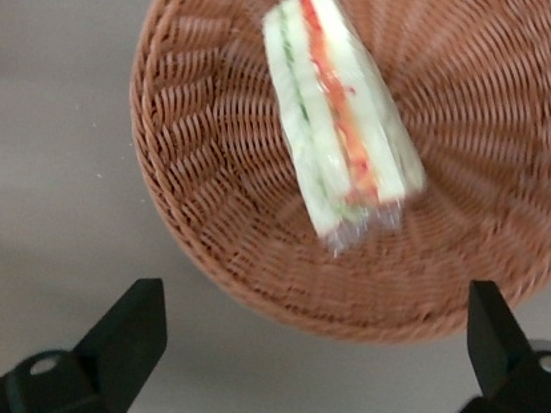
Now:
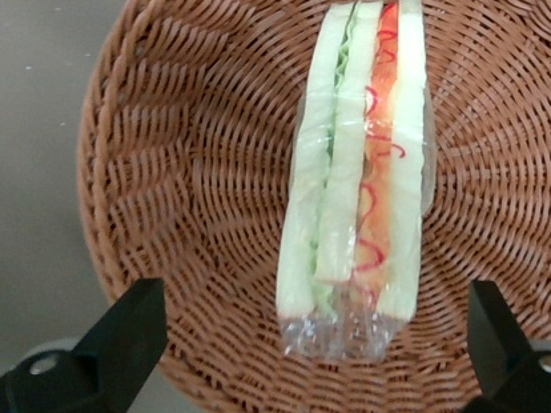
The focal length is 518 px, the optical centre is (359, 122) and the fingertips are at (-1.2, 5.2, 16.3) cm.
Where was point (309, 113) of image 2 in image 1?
[282, 99]
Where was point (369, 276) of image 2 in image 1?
[364, 181]
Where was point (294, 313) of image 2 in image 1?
[328, 230]
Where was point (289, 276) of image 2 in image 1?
[314, 208]
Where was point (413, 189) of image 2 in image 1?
[368, 111]
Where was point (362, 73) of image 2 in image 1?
[304, 51]
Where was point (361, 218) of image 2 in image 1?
[344, 149]
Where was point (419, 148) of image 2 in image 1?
[363, 81]
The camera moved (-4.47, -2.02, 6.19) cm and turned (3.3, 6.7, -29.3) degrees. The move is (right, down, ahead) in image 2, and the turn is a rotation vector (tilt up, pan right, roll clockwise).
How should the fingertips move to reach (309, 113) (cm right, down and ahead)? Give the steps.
In image 1: (282, 99)
Lens distortion: small
With the camera's turn undone = (282, 99) rotated by (-3.3, -6.7, 29.3) degrees = (236, 77)
Shift in x = 236 - 309 = -73 px
Pixels from centre = 236 - 359 = -123 px
Depth = (focal length * move right - pixels from centre * move ahead) / shift = (518 * (-4.47) - (-123) * 6.19) / (-73) = (-2315.46 - (-761.37)) / (-73) = -1554.09 / (-73) = 21.3 cm
Right of the camera = (x - centre x) * depth / focal length = (309 - 359) * 21.3 / 518 = -2.1 cm
Down from the camera = (y - centre y) * depth / focal length = (113 - 122) * 21.3 / 518 = -0.4 cm
From the fingertips = (right, down, depth) - fingertips = (-2.1, -0.4, 21.3) - (-1.2, 5.2, 16.3) = (-0.9, -5.6, 5.0) cm
Between the fingers? no
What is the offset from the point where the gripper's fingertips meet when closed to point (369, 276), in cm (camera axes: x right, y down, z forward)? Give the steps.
In image 1: (364, 181)
Lens distortion: small
With the camera's turn undone = (364, 181) rotated by (-3.3, -6.7, 29.3) degrees = (268, 190)
Shift in x = 268 - 369 = -101 px
Pixels from centre = 268 - 359 = -91 px
Depth = (focal length * move right - pixels from centre * move ahead) / shift = (518 * (-4.47) - (-91) * 6.19) / (-101) = (-2315.46 - (-563.29)) / (-101) = -1752.17 / (-101) = 17.3 cm
Right of the camera = (x - centre x) * depth / focal length = (369 - 359) * 17.3 / 518 = 0.3 cm
Down from the camera = (y - centre y) * depth / focal length = (276 - 122) * 17.3 / 518 = 5.1 cm
From the fingertips = (right, down, depth) - fingertips = (0.3, 5.1, 17.3) - (-1.2, 5.2, 16.3) = (1.5, -0.1, 1.0) cm
Between the fingers? maybe
